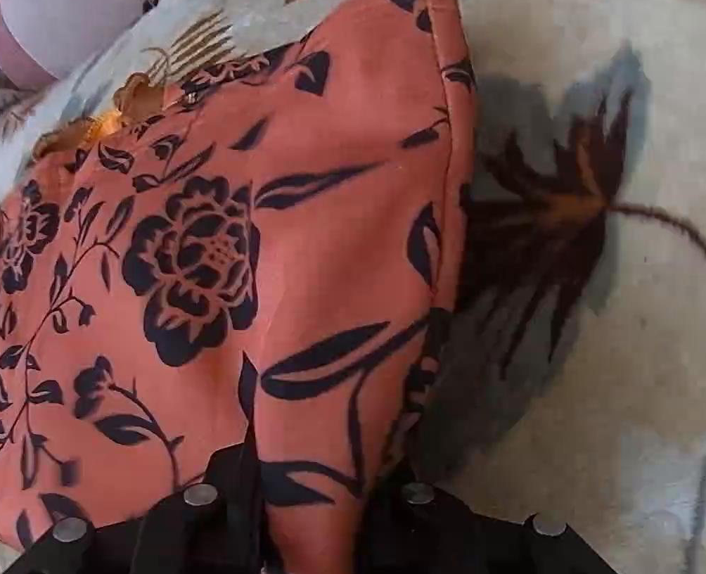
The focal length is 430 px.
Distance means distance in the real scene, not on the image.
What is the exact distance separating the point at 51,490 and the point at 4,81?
0.639 m

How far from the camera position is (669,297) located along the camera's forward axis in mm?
107

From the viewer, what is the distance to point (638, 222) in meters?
0.118

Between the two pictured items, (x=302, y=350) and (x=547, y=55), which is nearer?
(x=302, y=350)

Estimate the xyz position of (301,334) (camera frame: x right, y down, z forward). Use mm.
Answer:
(-10, 9, 84)

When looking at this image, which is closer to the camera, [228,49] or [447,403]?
[447,403]

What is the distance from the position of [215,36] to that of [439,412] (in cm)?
29.5

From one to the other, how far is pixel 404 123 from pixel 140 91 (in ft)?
0.808

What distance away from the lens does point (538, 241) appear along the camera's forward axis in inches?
5.24

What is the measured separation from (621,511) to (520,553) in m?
0.054

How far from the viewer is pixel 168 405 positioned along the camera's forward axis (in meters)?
0.131

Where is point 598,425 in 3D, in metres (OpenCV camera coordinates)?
(0.072, 0.039, 0.106)

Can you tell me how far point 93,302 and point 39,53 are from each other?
19.38 inches

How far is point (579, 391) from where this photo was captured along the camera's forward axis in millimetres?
112

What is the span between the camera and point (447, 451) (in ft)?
0.399

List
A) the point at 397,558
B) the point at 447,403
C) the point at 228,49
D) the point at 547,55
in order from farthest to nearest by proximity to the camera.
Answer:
1. the point at 228,49
2. the point at 547,55
3. the point at 447,403
4. the point at 397,558

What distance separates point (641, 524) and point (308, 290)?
0.375 ft

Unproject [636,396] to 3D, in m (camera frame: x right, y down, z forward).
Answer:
(0.084, 0.031, 0.103)

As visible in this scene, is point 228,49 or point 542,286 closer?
point 542,286

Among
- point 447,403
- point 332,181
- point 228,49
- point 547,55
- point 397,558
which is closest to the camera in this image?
point 397,558

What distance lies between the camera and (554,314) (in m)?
0.124

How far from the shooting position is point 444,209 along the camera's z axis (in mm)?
90

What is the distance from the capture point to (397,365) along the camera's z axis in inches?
3.22
